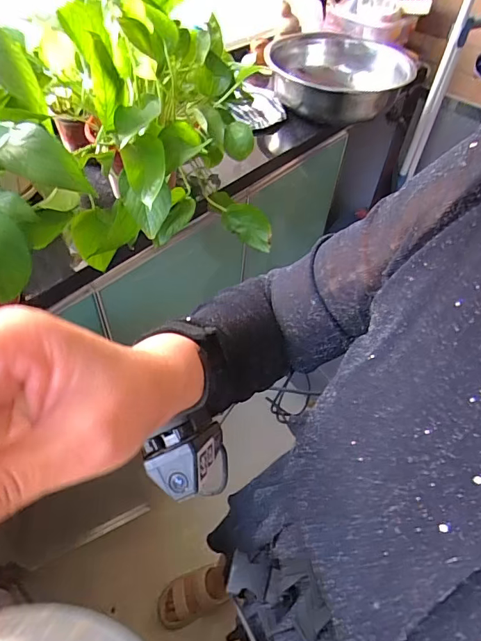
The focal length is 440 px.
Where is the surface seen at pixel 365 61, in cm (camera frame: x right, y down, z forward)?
(30.9, -63.8, 107.3)

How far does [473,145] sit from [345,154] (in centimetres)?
125.0

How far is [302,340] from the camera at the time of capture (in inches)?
14.15

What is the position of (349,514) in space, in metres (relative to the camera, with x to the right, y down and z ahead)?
(0.061, 0.108, 0.242)

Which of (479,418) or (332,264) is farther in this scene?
(332,264)

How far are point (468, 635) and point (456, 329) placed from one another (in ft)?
0.465

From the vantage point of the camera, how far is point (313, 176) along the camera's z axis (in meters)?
1.422

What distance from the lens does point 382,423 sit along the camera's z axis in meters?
0.241

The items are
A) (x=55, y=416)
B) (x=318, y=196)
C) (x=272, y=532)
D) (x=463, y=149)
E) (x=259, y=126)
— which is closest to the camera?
(x=55, y=416)

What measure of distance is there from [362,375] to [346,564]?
0.347 ft

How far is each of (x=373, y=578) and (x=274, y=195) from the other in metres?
1.330

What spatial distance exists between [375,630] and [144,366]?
17.8 cm

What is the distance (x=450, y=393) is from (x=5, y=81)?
20.93 inches

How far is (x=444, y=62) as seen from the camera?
3.900ft

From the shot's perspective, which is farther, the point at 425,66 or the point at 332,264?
the point at 425,66

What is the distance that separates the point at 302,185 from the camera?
143.7cm

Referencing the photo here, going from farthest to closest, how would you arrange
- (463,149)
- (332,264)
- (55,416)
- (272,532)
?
(272,532)
(332,264)
(463,149)
(55,416)

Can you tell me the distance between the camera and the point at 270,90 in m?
1.029

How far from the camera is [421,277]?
246 mm

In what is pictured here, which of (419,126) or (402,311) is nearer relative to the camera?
(402,311)

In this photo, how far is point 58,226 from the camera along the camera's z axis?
21.72 inches

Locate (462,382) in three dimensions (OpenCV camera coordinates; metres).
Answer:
(0.110, 0.030, 0.216)

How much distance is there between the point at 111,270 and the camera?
730 millimetres
